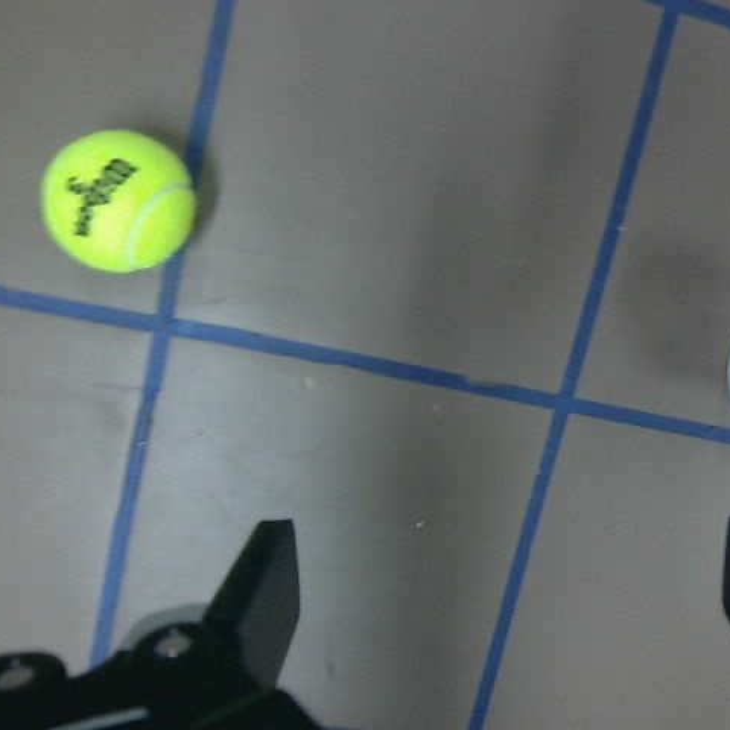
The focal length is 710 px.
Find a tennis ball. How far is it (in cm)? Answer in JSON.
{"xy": [116, 190], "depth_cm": 32.1}
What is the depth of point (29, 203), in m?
0.37
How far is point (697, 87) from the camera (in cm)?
41.2
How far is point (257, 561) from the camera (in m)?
0.12
